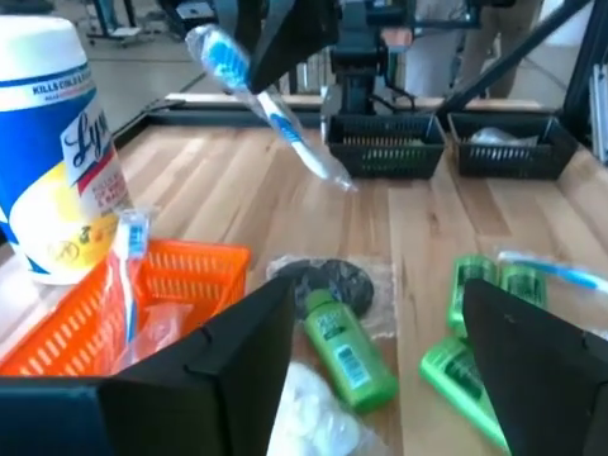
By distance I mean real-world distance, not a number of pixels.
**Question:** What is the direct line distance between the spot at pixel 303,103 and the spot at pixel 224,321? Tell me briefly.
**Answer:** Best guess: 28.4 inches.

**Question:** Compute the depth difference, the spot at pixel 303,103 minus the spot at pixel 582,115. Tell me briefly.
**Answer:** Just about 5.7 inches.

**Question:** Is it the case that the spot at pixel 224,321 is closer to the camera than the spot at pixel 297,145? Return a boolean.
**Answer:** true

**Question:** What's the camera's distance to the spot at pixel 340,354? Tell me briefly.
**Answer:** About 11.2 inches.

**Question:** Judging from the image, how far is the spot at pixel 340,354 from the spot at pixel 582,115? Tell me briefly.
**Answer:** Roughly 23.5 inches in a straight line.

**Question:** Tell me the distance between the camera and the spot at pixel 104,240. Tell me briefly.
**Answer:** 15.4 inches.

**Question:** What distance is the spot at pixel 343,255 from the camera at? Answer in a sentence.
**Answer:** The spot at pixel 343,255 sits about 16.3 inches away.

